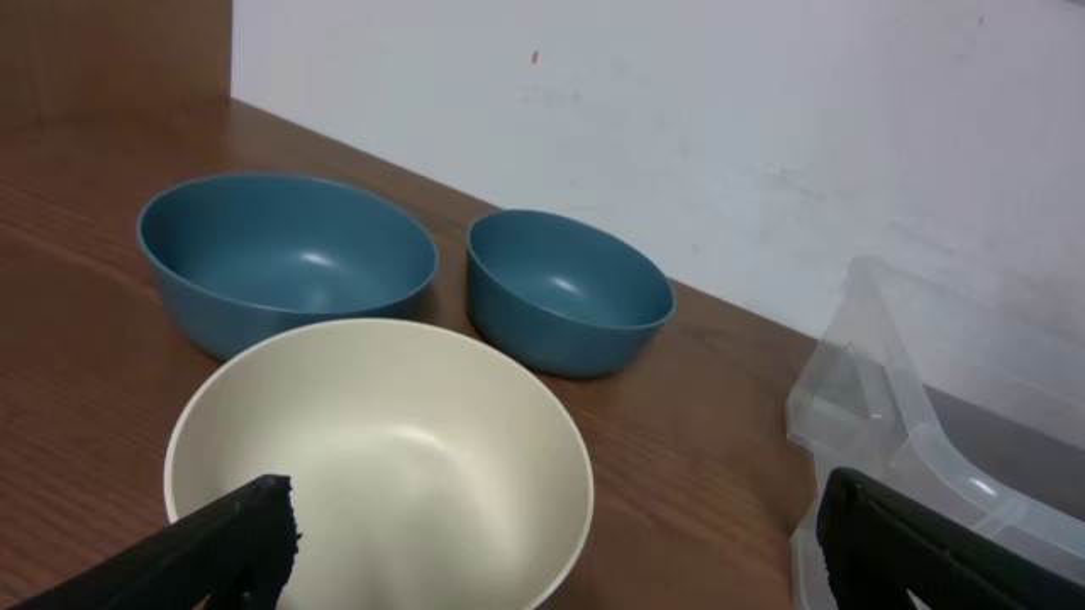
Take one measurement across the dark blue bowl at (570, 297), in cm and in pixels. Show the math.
Physical size ≈ 13.4 cm
Opposite edges: (470, 261), (651, 333)
Apparent size = √((651 - 470)² + (333 - 261)²) = 195 px
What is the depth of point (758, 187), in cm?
56.1
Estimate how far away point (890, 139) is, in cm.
51.1
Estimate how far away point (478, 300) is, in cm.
39.6
